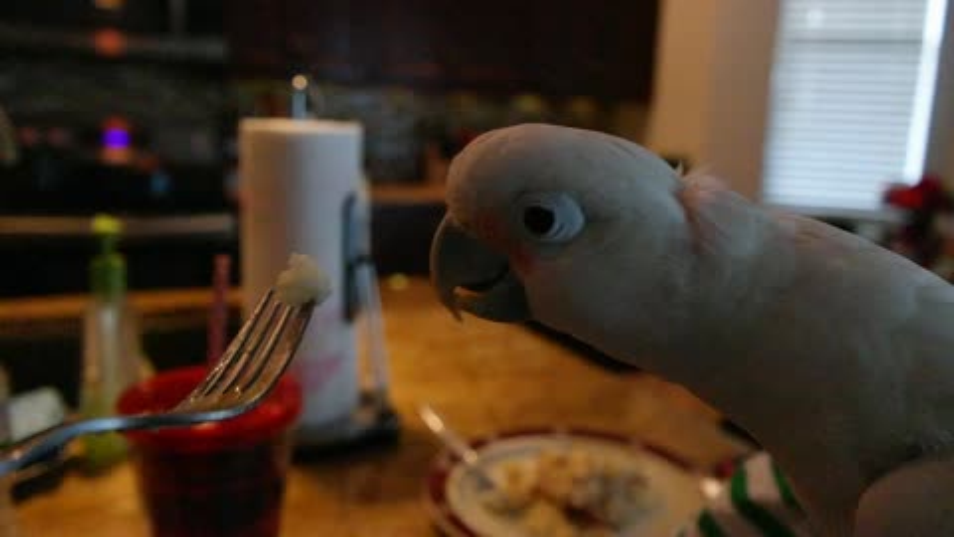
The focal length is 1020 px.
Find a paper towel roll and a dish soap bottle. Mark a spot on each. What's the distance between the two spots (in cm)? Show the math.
Paper towel roll: pixel (307, 225), depth ~ 92.6 cm
Dish soap bottle: pixel (108, 345), depth ~ 92.3 cm
Difference across the image ~ 21.0 cm
Depth difference = 92.6 - 92.3 = 0.3 cm
Straight-line distance = sqrt(difference across the image**2 + depth difference**2) = sqrt(21.0**2 + 0.3**2) = 21.0 cm
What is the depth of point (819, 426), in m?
0.48
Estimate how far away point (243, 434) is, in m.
0.70
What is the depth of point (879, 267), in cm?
48.7
